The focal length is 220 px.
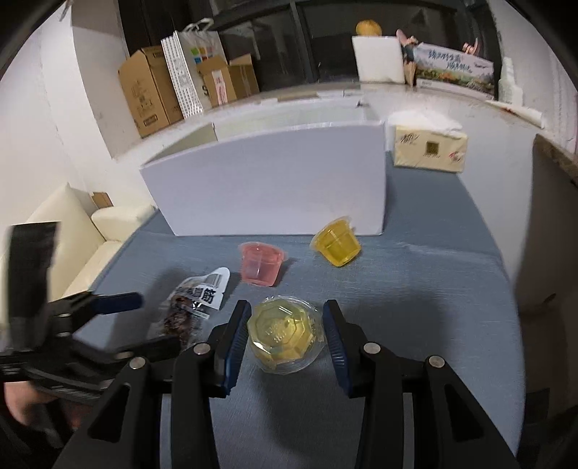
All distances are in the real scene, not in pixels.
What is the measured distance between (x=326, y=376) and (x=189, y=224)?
246 mm

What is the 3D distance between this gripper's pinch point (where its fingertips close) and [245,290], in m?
0.09

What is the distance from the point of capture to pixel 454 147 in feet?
0.84

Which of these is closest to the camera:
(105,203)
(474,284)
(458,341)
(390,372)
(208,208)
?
(390,372)

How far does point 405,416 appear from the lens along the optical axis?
99 millimetres

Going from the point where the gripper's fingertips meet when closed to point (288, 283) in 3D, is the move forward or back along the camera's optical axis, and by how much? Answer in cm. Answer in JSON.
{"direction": "forward", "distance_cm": 7.5}

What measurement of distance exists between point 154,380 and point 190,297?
140 millimetres

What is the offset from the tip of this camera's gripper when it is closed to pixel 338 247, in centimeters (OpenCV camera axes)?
(4.6, -3.8, 6.1)

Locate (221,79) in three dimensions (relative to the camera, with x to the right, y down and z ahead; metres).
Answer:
(-0.241, -0.648, 0.634)

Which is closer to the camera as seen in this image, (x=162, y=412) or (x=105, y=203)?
(x=162, y=412)

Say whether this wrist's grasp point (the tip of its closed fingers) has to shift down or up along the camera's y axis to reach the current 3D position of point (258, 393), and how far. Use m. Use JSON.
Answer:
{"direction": "down", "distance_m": 0.068}

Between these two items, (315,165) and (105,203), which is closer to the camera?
(315,165)

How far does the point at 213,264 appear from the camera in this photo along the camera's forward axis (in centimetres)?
24.3

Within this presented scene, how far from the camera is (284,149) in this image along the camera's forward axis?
17.9 cm

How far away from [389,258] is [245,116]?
13.23 inches

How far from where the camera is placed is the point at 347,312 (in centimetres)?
16.9

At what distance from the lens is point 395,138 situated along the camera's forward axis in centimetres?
29.4

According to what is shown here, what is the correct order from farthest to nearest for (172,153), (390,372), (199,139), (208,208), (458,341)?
(199,139) → (172,153) → (208,208) → (458,341) → (390,372)

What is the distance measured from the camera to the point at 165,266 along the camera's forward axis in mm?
261

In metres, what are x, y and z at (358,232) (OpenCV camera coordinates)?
(0.078, -0.018, 0.226)

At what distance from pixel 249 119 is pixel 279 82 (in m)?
0.69

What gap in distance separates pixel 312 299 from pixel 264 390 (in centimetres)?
8.6

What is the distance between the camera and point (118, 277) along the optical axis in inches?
10.53

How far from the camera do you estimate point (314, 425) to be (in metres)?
0.11

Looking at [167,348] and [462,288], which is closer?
[167,348]

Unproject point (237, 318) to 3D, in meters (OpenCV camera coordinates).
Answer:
(-0.022, 0.032, 0.097)

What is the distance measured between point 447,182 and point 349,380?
34.8 centimetres
